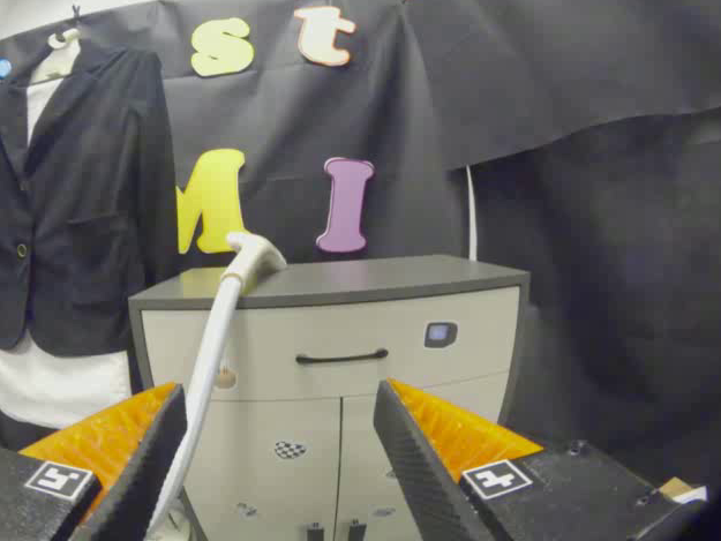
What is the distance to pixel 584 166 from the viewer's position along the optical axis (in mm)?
635

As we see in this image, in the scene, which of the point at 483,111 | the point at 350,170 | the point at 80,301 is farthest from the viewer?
the point at 350,170

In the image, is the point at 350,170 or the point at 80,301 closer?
the point at 80,301

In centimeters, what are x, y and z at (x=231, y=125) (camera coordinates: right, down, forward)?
(-36.3, -48.6, 95.7)

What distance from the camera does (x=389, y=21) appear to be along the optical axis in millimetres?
1039

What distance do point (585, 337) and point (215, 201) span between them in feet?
3.387

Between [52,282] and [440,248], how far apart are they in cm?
103.5

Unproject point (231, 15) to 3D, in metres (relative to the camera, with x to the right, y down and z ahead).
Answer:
(-0.393, -1.005, 0.925)

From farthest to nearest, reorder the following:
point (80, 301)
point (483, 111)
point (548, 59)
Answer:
point (483, 111), point (548, 59), point (80, 301)

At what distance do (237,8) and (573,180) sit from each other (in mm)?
1217

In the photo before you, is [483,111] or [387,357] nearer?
[387,357]

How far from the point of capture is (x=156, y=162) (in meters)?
0.521

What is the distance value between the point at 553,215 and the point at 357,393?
0.639m

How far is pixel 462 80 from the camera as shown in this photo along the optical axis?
0.884 meters

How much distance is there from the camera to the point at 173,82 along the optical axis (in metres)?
0.891

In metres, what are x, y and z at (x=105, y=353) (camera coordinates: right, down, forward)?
(-0.365, 0.152, 0.442)

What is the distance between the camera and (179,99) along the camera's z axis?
0.901 m

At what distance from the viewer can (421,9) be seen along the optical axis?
92.3cm

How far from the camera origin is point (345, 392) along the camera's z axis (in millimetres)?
458

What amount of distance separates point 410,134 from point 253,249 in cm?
82.0

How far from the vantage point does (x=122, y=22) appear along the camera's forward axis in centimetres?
82.0

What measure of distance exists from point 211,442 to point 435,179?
3.337 feet

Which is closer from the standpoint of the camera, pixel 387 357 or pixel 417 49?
pixel 387 357
